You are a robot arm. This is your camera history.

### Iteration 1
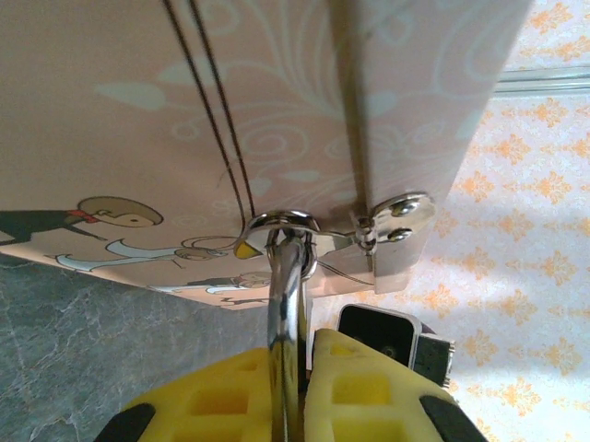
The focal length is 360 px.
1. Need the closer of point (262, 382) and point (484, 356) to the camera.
point (262, 382)
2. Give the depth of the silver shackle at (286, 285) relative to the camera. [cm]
6.5 centimetres

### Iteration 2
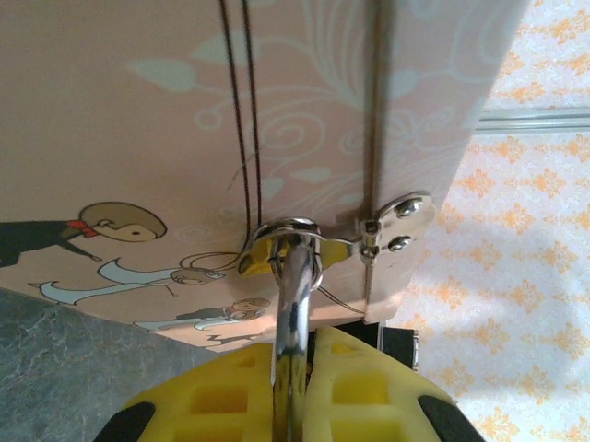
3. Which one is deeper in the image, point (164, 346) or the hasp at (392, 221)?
point (164, 346)

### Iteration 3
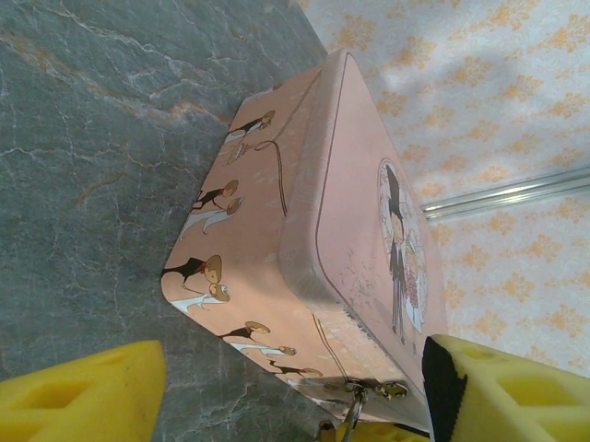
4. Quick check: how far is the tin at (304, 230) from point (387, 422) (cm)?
17.0 centimetres
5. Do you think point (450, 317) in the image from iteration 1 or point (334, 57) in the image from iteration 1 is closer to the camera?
point (334, 57) in the image from iteration 1
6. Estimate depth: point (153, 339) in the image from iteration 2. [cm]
20.8 centimetres

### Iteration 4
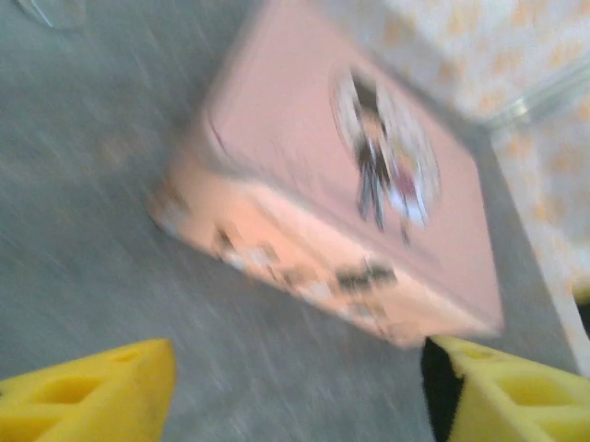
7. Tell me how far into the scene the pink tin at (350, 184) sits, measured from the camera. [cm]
20.4 centimetres
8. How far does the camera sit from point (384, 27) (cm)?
51.5 centimetres
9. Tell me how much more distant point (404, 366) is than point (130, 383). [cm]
22.6 centimetres
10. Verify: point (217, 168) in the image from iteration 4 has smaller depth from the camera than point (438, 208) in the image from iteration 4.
yes
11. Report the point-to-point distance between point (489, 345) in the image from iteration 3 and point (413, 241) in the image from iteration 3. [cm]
54.4 centimetres
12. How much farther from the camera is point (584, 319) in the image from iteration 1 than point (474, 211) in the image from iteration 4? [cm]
28.3 centimetres
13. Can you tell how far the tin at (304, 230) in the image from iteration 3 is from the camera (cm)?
13.0 centimetres
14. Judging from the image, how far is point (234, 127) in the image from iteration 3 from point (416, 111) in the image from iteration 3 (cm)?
45.9 centimetres
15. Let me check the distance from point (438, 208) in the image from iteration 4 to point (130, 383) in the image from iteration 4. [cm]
23.5 centimetres
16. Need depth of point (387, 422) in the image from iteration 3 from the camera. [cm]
23.0 centimetres
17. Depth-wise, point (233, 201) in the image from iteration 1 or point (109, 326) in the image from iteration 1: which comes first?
point (233, 201) in the image from iteration 1
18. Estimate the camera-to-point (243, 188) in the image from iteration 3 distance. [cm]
17.8 centimetres
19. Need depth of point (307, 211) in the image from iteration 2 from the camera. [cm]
7.5 centimetres
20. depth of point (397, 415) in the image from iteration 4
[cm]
27.6 centimetres
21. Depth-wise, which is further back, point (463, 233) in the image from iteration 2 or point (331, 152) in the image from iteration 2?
point (463, 233) in the image from iteration 2
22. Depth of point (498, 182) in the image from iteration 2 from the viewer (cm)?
69.4 centimetres
